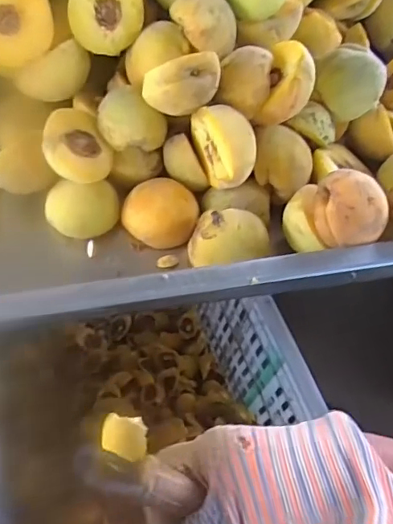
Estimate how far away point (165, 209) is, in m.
0.43
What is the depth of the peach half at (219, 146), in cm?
43.6
